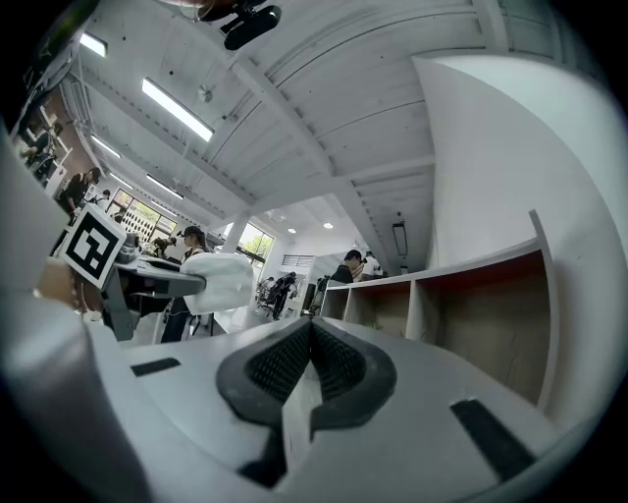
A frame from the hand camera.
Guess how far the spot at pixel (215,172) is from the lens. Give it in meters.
about 2.39 m
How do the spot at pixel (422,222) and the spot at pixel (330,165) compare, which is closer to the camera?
the spot at pixel (330,165)
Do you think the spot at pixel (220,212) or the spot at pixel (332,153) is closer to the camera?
the spot at pixel (332,153)
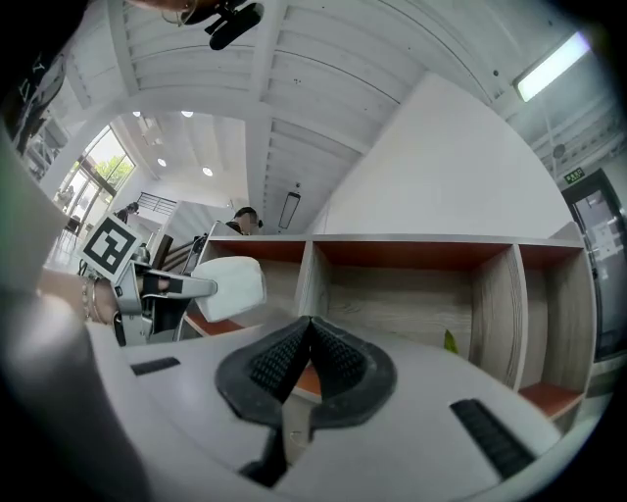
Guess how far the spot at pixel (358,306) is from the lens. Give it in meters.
about 0.28 m
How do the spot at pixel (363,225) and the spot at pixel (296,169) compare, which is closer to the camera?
the spot at pixel (363,225)
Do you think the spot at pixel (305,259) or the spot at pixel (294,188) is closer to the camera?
the spot at pixel (305,259)
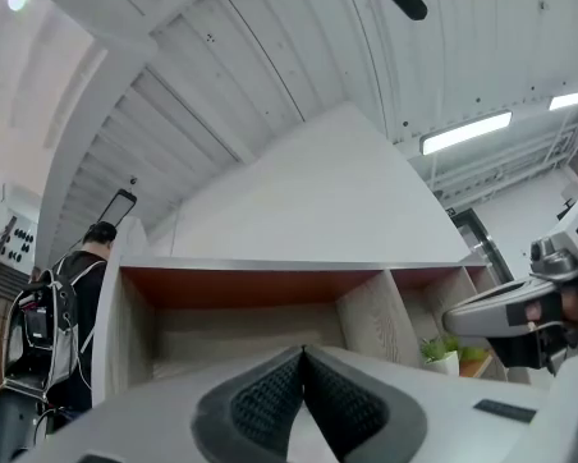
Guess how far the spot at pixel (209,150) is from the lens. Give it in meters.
about 1.70 m
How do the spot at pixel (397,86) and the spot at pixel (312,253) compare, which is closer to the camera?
the spot at pixel (312,253)
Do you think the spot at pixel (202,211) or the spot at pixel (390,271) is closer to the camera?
the spot at pixel (390,271)
